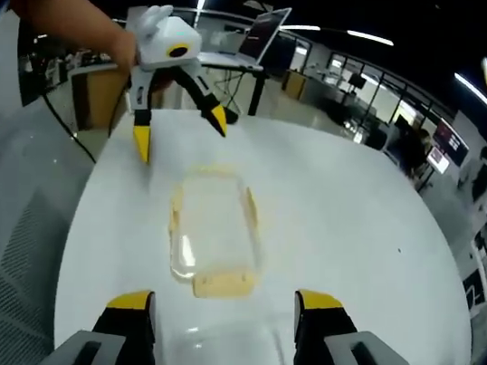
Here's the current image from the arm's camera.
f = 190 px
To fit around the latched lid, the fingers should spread 11.6 centimetres.
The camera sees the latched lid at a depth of 24.6 centimetres.
